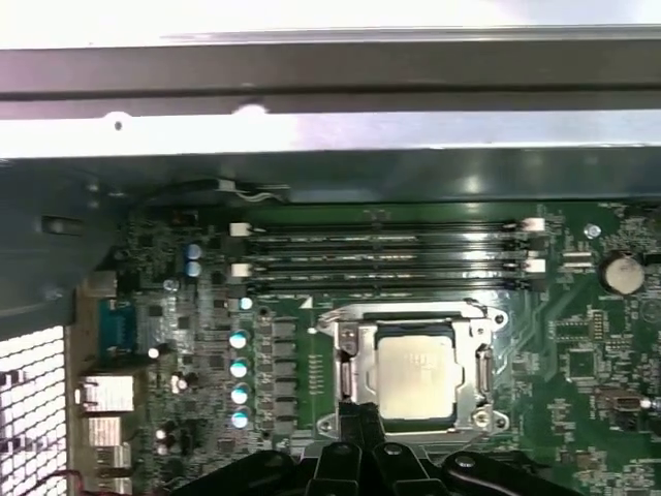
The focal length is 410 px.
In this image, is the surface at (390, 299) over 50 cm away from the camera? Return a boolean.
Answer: false
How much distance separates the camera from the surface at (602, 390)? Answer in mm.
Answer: It's roughly 219 mm from the lens.
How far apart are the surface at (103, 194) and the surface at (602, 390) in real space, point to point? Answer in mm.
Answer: Around 262 mm, point to point.
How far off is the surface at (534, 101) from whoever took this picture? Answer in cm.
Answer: Roughly 7.1 cm from the viewpoint.
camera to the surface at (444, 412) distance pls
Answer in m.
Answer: Somewhere near 0.211 m.
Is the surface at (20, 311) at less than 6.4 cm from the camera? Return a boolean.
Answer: false
